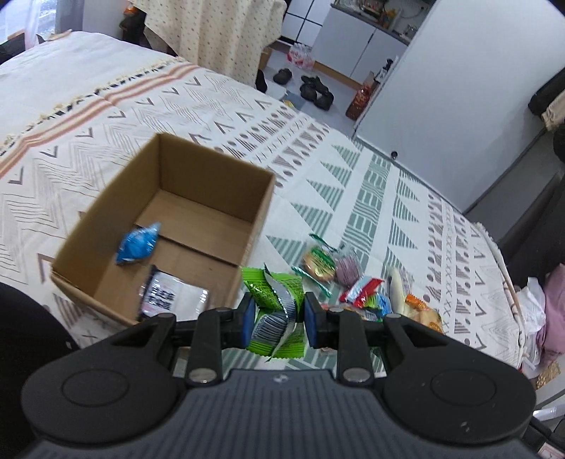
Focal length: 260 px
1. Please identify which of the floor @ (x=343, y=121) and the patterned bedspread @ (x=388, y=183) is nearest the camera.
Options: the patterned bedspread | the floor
the patterned bedspread
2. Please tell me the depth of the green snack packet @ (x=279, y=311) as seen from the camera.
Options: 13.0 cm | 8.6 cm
13.0 cm
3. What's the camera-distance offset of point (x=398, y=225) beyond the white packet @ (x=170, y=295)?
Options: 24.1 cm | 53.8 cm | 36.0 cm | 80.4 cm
24.1 cm
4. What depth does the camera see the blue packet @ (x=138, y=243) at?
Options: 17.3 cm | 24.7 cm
24.7 cm
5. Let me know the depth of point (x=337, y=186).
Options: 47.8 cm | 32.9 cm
47.8 cm
